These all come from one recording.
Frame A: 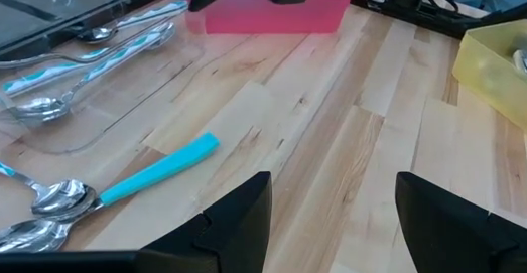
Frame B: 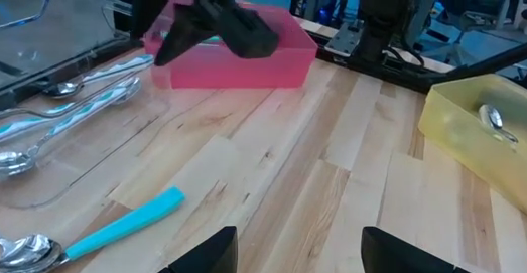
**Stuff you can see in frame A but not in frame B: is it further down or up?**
down

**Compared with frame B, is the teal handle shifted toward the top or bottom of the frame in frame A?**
top

